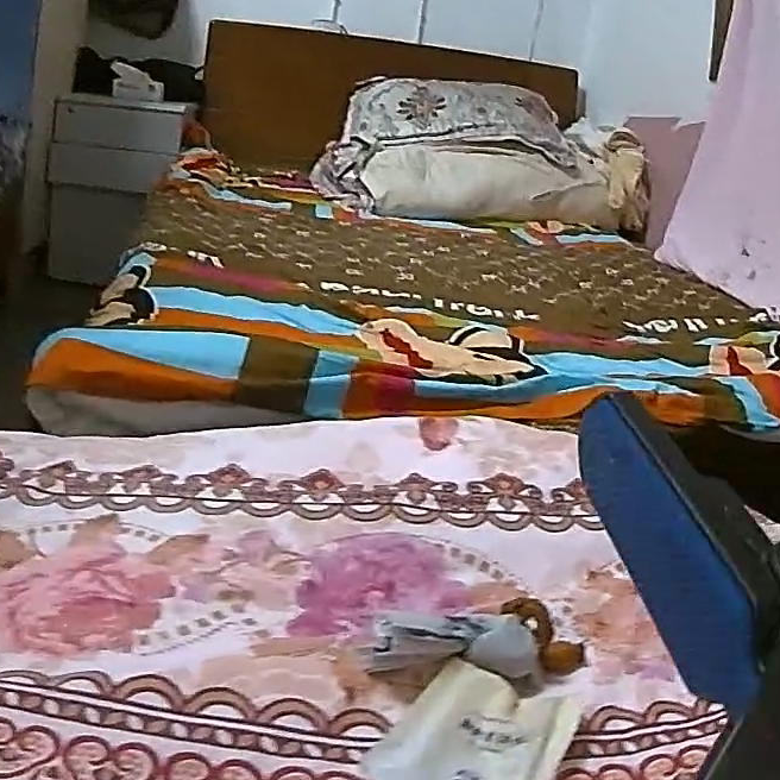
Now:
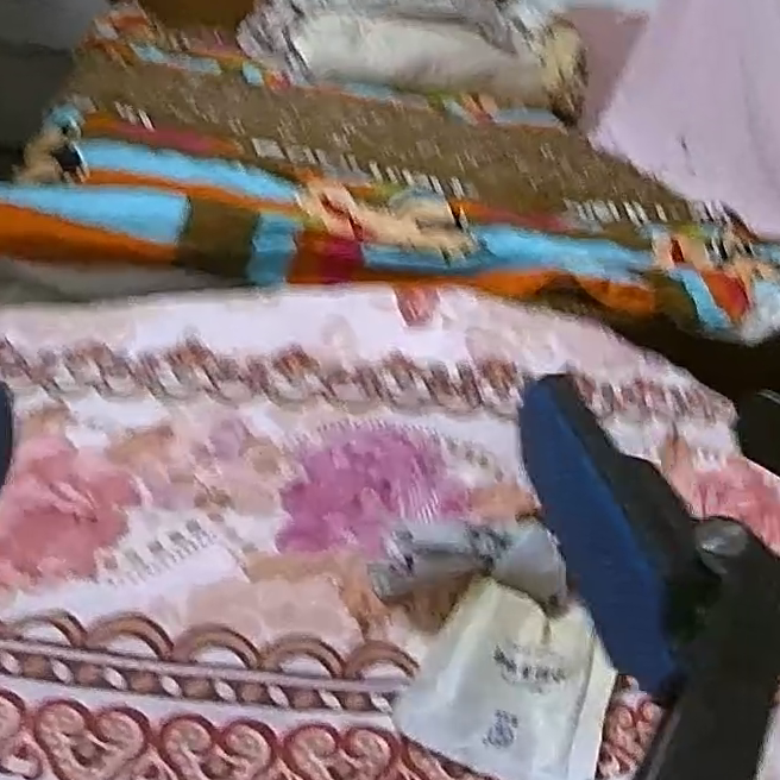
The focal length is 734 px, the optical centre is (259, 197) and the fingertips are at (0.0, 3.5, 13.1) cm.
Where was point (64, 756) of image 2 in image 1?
[86, 778]
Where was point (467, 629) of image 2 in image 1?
[438, 701]
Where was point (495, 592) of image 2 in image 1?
[468, 671]
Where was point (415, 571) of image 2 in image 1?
[395, 651]
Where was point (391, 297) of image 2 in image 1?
[414, 425]
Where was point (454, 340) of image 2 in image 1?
[470, 461]
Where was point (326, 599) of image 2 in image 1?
[320, 673]
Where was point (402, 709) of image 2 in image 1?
[372, 762]
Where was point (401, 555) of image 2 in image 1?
[383, 638]
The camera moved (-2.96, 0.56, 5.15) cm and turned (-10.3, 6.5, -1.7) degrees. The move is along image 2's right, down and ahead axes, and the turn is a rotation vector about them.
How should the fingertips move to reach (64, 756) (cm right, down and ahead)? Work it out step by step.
Same point in image 1: (86, 778)
Lens distortion: too large to triangulate
Depth by eye: about 13.7 cm
Right of the camera: about -4.8 cm
Down from the camera: about 13.8 cm
From the fingertips = (right, down, depth) - fingertips = (-4.8, 13.8, 13.7) - (0.0, 3.5, 13.1) = (-4.8, 10.3, 0.6) cm
If I closed now, would that point be between the fingertips? no
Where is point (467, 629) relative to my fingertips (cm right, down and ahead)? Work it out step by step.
Same point in image 1: (438, 701)
Lens distortion: large, but it mostly cancels out here
Without the rotation = (438, 701) rotated by (10.3, -6.5, 1.7) degrees = (327, 523)
Shift in x = 327 - 467 = -140 px
Pixels from centre = 327 - 259 = 68 px
Depth = (focal length * move right - pixels from centre * move ahead) / shift = (734 * (-2.96) - 68 * 5.15) / (-140) = (-2172.64 - 350.2) / (-140) = -2522.84 / (-140) = 18.0 cm
Right of the camera: about 6.1 cm
Down from the camera: about 12.6 cm
From the fingertips = (right, down, depth) - fingertips = (6.1, 12.6, 18.0) - (0.0, 3.5, 13.1) = (6.1, 9.1, 4.9) cm
If I closed now, would that point be between the fingertips? no
